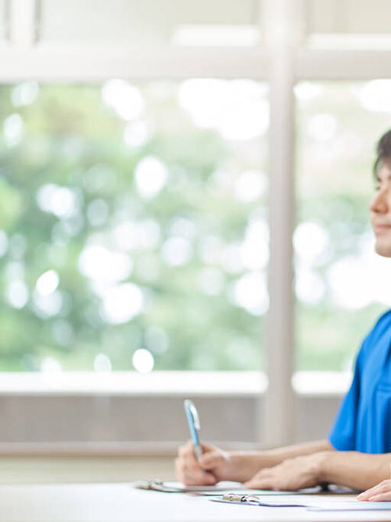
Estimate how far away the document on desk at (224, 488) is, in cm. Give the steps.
Endpoints: (134, 485), (294, 492)
Physical span ≈ 23.9 cm
Span in pixels = √((294 − 134)² + (492 − 485)²) = 160 px
Focal length ≈ 2050 px
Depth = focal length × physical span / span in pixels = 2050 × 23.9 / 160 = 306.2 cm
